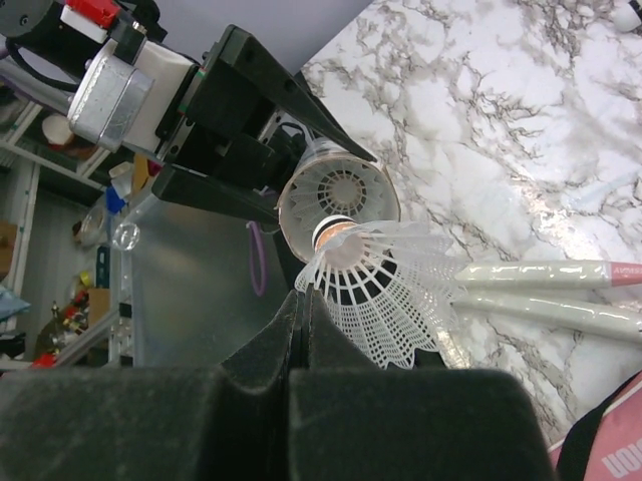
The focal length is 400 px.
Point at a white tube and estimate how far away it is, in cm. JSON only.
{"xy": [607, 321], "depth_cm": 32.5}
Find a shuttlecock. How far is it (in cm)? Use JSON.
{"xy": [382, 275], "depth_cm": 20.2}
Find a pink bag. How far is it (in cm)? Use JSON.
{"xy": [600, 450], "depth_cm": 29.0}
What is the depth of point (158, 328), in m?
0.729
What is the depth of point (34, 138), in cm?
225.4
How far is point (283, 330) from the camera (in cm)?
10.0
